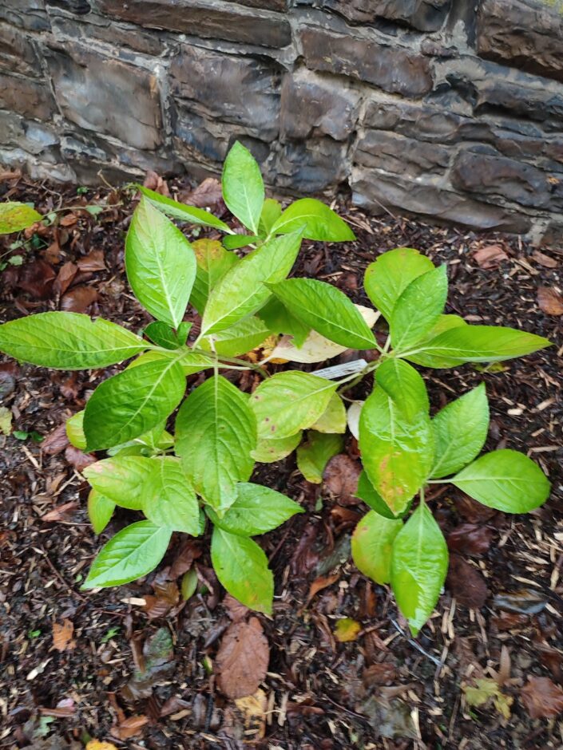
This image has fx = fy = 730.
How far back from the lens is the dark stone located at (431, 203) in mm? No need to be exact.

I'd say 1097 mm.

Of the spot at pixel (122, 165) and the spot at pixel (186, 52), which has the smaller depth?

The spot at pixel (186, 52) is closer.

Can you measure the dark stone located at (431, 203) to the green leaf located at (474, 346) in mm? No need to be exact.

About 413 mm, straight-line.

